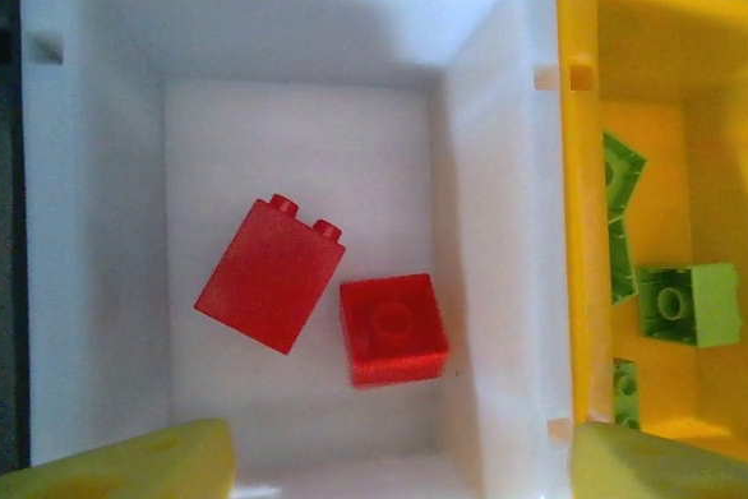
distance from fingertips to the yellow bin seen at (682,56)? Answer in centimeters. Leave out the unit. 16.4
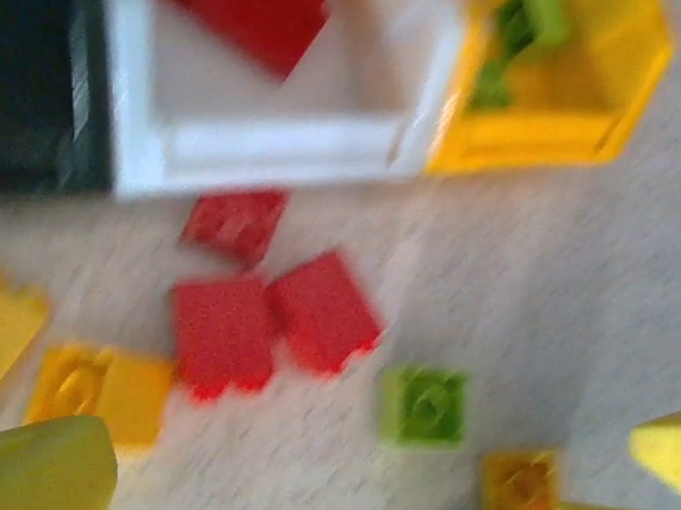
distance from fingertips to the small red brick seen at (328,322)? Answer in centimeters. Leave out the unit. 13.6
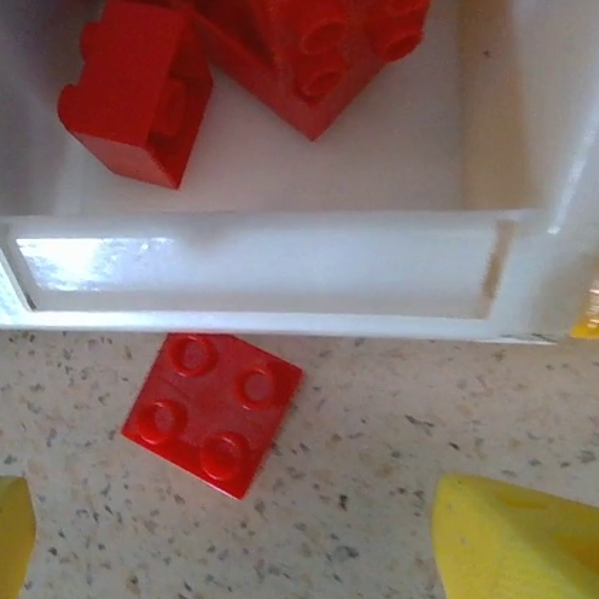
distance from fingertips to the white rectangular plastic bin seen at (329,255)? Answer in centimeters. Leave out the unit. 4.7
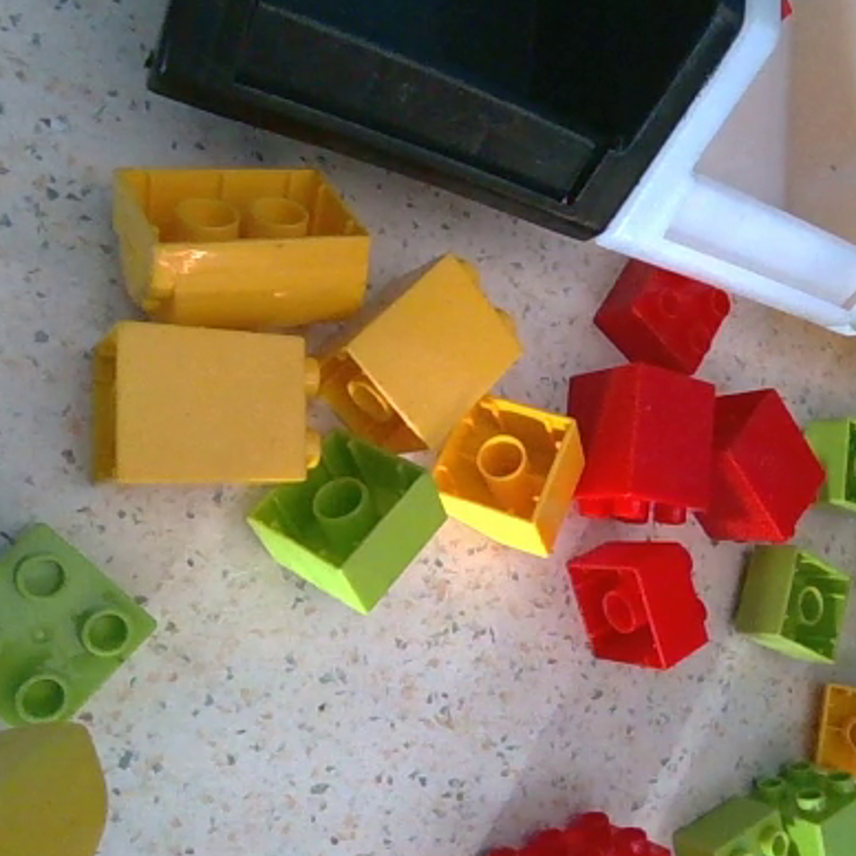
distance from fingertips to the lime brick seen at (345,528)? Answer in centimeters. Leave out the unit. 10.9
